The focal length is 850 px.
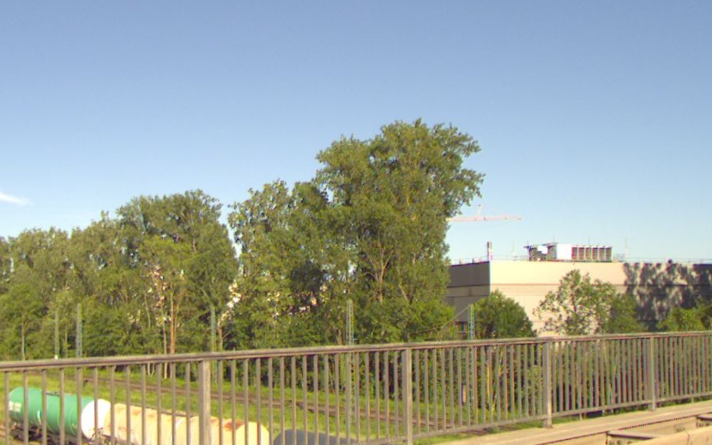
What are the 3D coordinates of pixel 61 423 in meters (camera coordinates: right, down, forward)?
(-21.35, 14.07, 58.61)

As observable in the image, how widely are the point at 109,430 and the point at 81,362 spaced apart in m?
51.6

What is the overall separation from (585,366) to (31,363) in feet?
23.7

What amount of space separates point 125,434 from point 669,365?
1788 inches

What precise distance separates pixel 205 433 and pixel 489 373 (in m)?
39.8

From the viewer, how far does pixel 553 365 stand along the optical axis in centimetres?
1000

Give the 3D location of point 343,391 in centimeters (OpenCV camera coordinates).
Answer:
(-12, 141, 742)

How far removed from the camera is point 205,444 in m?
46.2

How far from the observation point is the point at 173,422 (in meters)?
48.8

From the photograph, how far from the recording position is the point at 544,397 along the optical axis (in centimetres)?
977

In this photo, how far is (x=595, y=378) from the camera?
35.0ft

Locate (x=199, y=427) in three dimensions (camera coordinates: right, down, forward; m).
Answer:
(-8.79, 11.15, 46.91)

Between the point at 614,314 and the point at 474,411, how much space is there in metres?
80.3

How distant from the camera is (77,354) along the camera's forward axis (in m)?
5.36

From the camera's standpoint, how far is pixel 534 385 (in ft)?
31.8

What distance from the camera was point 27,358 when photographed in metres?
5.08

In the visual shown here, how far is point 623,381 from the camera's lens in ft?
36.4

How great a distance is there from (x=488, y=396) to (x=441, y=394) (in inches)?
31.7
